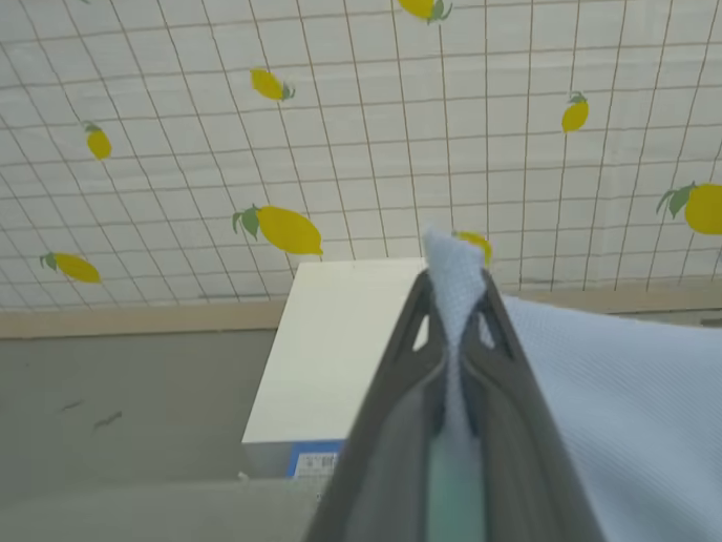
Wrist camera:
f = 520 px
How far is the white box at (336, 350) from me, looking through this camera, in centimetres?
Estimated at 65.1 centimetres.

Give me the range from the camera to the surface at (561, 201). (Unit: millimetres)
Around 659 millimetres.

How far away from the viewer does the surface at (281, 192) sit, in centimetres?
69.9 centimetres from the camera.

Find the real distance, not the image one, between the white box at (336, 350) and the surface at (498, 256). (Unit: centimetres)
roughly 27.5 centimetres

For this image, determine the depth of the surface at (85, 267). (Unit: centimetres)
I'd estimate 83.1 centimetres.

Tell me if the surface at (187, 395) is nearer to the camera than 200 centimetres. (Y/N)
Y

